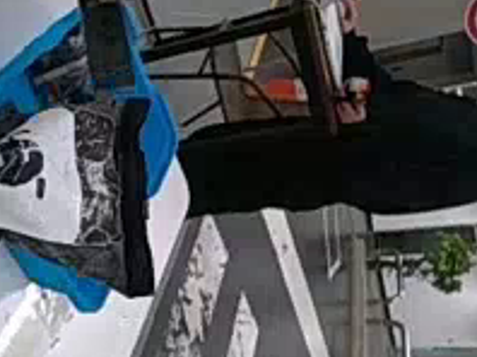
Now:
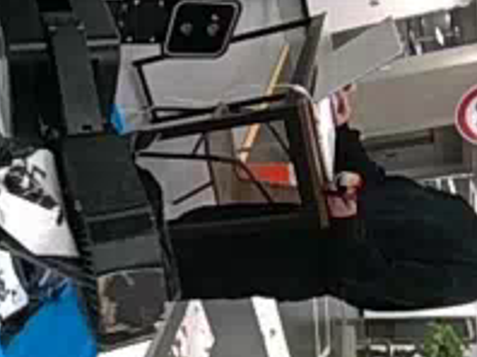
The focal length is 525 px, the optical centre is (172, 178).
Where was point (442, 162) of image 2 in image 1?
[451, 72]
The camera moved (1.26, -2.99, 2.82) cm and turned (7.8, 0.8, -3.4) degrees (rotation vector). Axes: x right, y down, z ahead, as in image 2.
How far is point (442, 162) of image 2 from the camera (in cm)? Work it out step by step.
Match in image 1: (451, 72)
Lens distortion: small
Corrected for the turn = (451, 72) rotated by (-7.8, -0.8, 3.4) degrees = (441, 161)
Disparity in x = 441 - 442 = -1 px, too small to triangulate
Depth by eye: about 619.6 cm
